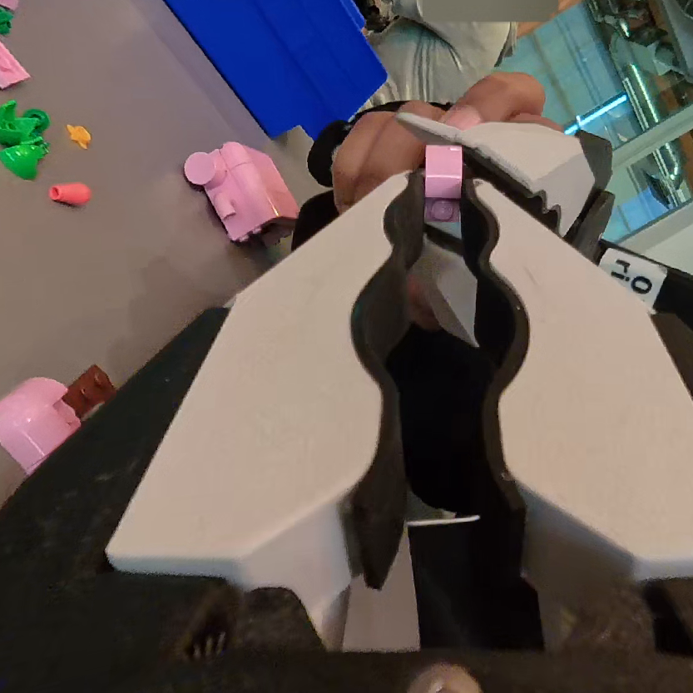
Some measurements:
**Question:** Could you estimate how far the pink sub-assembly located at (235, 186) is from the camera? Answer in metres.
**Answer:** 0.336 m

**Question:** ok so the spot at pixel (99, 467) and the spot at pixel (299, 687), which one is further away from the camera in this shot
**Answer:** the spot at pixel (99, 467)

**Question:** Where along the depth axis is the spot at pixel (669, 639), counting from the camera? Answer in metres.
**Answer:** 0.061 m

**Question:** Distance from camera to the spot at pixel (191, 221) minus distance to the spot at pixel (39, 663): what is it? Answer in metres.
**Answer:** 0.250 m

**Question:** Going by depth from the camera, is the spot at pixel (541, 492) the nearer one relative to the spot at pixel (208, 228)? Yes or no?
**Answer:** yes

**Question:** how far the pink sub-assembly located at (235, 186) from the spot at pixel (191, 221)
Answer in metres.
**Answer:** 0.033 m

**Question:** I want to know how far the spot at pixel (99, 467) is from the spot at pixel (541, 492). Answer in metres.
**Answer:** 0.048 m

